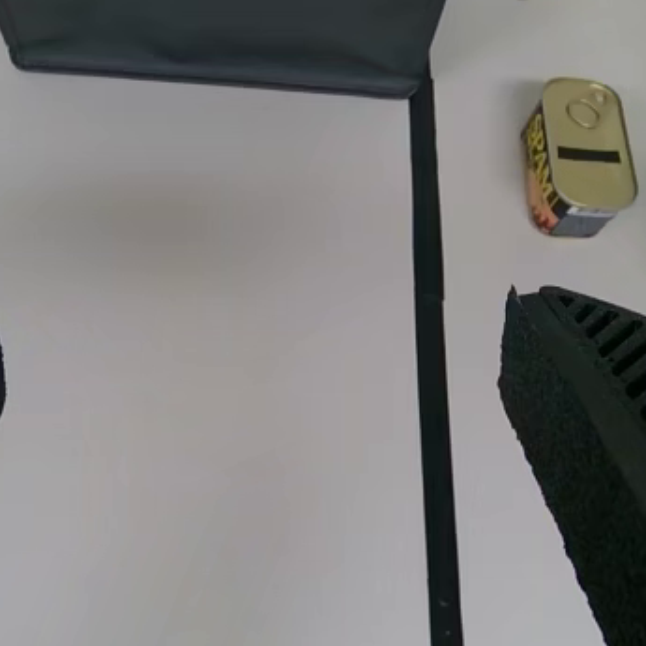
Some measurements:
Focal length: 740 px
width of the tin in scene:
65 mm
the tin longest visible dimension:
109 mm
